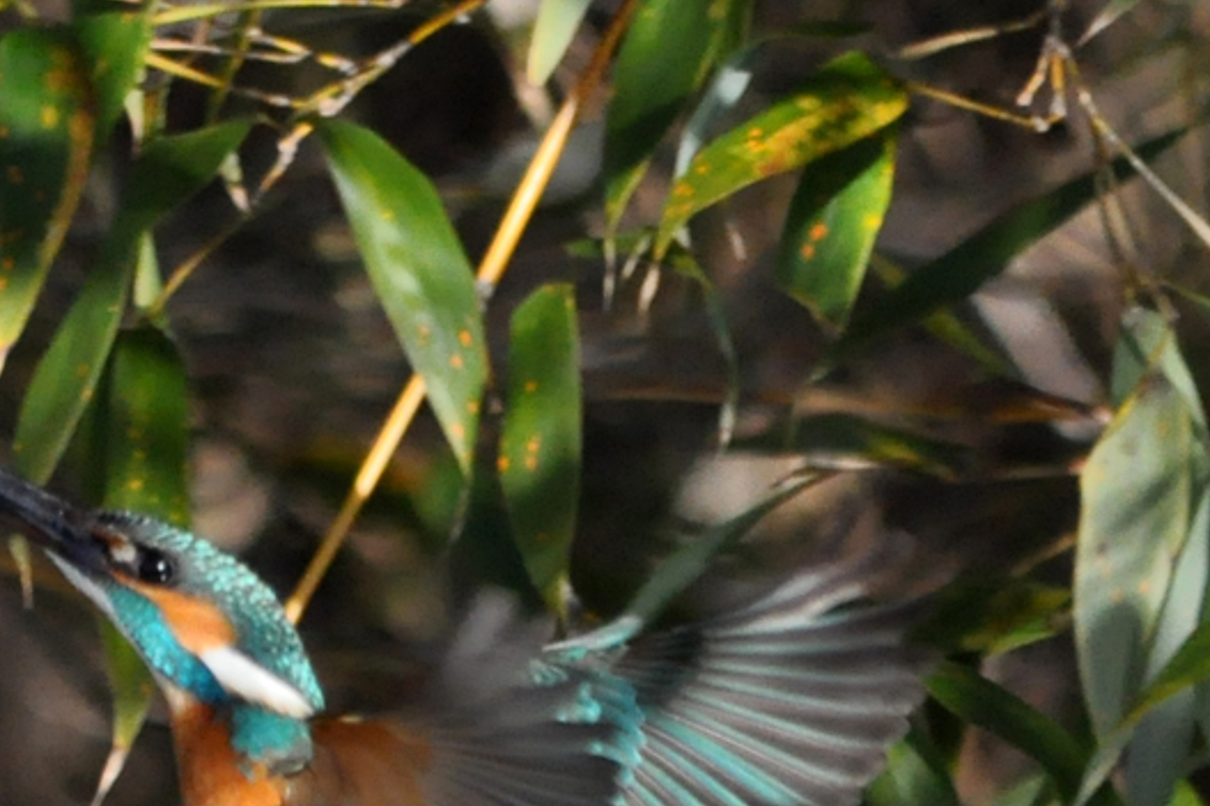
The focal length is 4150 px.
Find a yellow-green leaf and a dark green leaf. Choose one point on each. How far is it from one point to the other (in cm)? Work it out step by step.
Yellow-green leaf: pixel (17, 210), depth ≈ 62.6 cm
Dark green leaf: pixel (416, 276), depth ≈ 64.2 cm
Offset in the image plane ≈ 6.2 cm
Depth offset = 64.2 - 62.6 = 1.6 cm
Total distance = sqrt(offset in the image plane^2 + depth offset^2) = sqrt(6.2^2 + 1.6^2) = 6.4 cm
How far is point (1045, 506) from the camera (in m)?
0.850
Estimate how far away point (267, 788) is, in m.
0.645
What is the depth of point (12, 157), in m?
0.624
